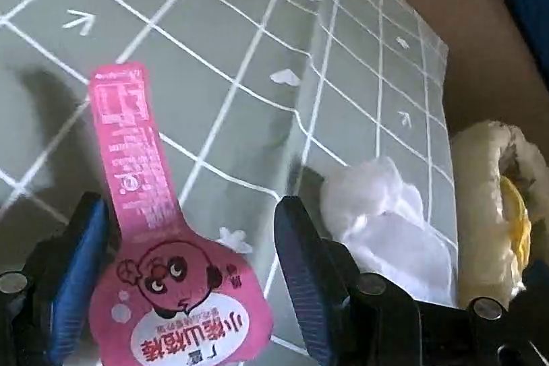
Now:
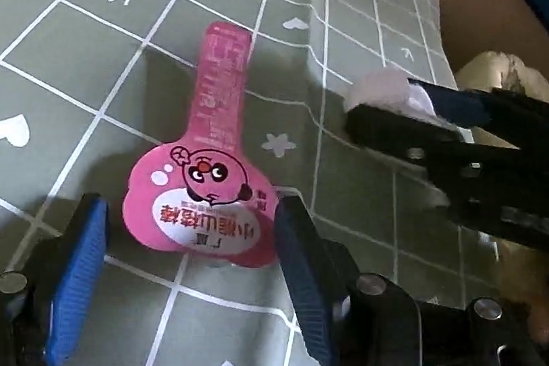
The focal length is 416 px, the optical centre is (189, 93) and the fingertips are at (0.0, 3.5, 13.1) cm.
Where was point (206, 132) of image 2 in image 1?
[143, 225]
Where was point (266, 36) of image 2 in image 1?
[248, 90]
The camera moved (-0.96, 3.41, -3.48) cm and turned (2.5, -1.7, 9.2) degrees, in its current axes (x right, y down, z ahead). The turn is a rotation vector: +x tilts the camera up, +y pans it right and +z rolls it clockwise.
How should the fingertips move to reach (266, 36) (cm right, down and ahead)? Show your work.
Match in image 1: (248, 90)
Lens distortion: small
Without the rotation = (248, 90) rotated by (-2.5, 1.7, -9.2) degrees = (261, 98)
Disparity in y = 98 - 36 = 62 px
Pixels from centre = 98 - 93 = 5 px
Depth = (focal length × move down - pixels from centre × move ahead) / disparity = (416 × 3.41 - 5 × (-3.48)) / 62 = (1418.56 - (-17.4)) / 62 = 1435.96 / 62 = 23.2 cm
Right of the camera ≈ 4.4 cm
Down from the camera ≈ -3.3 cm
Offset = (right, down, depth) - fingertips = (4.4, -3.3, 23.2) - (0.0, 3.5, 13.1) = (4.4, -6.8, 10.1) cm
Between the fingers? no
